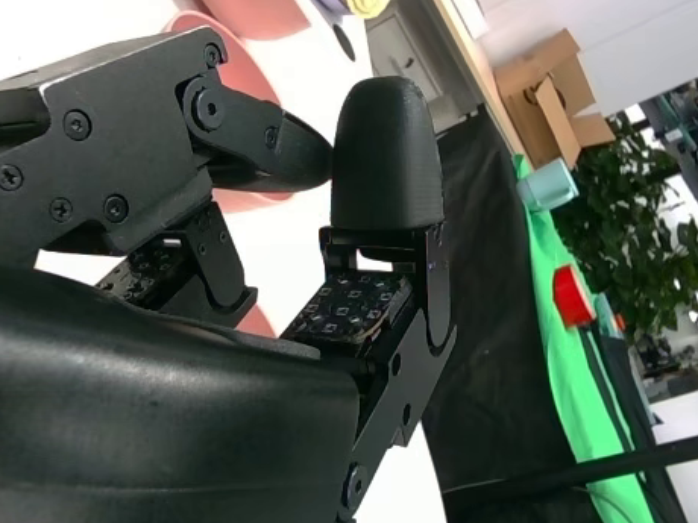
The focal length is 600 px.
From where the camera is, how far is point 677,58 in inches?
82.21

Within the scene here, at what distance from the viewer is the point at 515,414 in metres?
0.868

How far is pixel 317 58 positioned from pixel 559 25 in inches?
64.49

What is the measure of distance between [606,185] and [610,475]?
3.014 metres

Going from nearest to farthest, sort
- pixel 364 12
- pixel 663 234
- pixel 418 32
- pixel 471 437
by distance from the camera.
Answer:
pixel 364 12, pixel 471 437, pixel 418 32, pixel 663 234

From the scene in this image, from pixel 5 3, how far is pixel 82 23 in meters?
0.053

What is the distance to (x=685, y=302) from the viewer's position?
10.763 feet

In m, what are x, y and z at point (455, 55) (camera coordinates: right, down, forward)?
(0.331, -0.640, 1.823)

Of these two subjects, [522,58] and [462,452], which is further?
[522,58]

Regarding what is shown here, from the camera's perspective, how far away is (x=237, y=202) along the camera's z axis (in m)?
0.389

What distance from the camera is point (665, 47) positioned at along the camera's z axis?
81.02 inches

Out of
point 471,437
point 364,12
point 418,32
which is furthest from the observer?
point 418,32

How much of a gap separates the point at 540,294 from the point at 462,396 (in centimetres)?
19.8

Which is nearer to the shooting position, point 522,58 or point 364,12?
point 364,12

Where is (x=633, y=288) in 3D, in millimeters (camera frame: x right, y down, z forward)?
(1610, 155, 3329)

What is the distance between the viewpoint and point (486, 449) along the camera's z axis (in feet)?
2.875

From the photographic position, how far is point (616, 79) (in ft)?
7.049

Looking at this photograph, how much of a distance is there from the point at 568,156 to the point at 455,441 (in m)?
1.430

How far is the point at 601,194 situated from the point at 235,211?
133.47 inches

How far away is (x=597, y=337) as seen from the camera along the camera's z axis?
1121 millimetres

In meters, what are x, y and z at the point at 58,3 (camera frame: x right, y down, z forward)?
(-0.165, -0.147, 0.339)

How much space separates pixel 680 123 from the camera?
3.819 meters

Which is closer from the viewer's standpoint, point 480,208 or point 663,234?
point 480,208
